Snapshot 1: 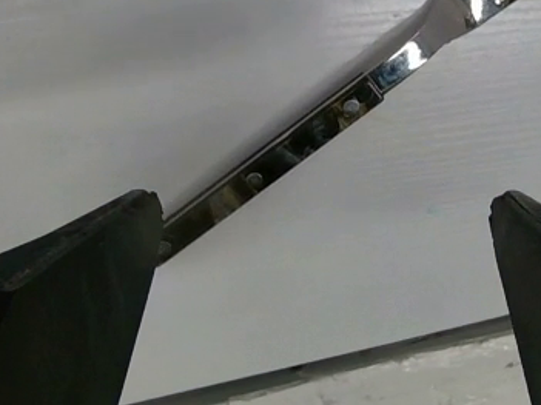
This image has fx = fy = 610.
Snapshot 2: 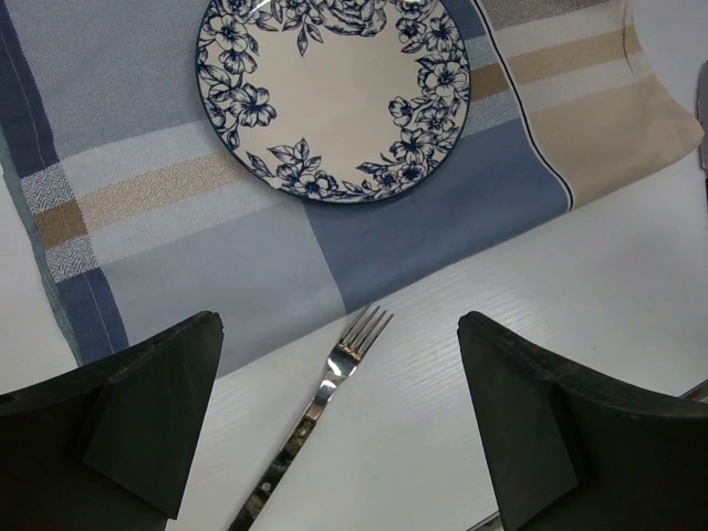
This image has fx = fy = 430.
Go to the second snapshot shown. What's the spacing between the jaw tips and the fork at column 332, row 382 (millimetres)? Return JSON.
{"answer_mm": 198}

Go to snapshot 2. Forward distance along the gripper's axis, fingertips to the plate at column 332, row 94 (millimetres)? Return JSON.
{"answer_mm": 248}

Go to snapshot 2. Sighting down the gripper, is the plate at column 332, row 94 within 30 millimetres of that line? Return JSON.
{"answer": false}

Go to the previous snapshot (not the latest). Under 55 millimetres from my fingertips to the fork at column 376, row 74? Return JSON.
{"answer": false}

